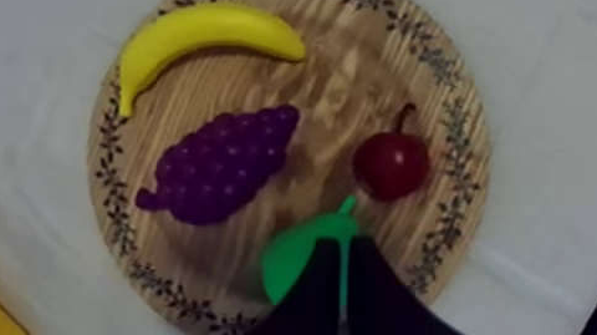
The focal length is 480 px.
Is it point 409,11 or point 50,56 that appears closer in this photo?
point 409,11

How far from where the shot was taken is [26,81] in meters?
0.41

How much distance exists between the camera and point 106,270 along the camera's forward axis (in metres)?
0.40

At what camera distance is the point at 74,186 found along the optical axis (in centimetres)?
40.4

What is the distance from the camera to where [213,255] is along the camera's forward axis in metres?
0.39

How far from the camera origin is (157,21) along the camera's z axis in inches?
14.01

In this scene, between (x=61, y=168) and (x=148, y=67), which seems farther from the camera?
(x=61, y=168)

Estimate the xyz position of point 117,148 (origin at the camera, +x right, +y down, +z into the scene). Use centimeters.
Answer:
(-15.3, -1.5, 38.6)

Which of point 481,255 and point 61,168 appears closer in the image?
point 481,255

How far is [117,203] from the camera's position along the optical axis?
38.6cm

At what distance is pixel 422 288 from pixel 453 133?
124 mm

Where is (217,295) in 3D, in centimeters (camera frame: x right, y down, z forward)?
(-6.7, 10.4, 38.0)

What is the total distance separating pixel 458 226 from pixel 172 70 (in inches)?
10.43

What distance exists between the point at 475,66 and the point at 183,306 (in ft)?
1.02

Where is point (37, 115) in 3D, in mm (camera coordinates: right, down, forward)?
(-251, -49, 411)

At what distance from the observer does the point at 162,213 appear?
38.9cm

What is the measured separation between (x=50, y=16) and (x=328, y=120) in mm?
294

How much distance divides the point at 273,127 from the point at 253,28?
8.0 cm

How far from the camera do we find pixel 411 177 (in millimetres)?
334

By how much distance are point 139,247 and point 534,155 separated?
1.102 ft

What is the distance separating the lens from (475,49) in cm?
37.0
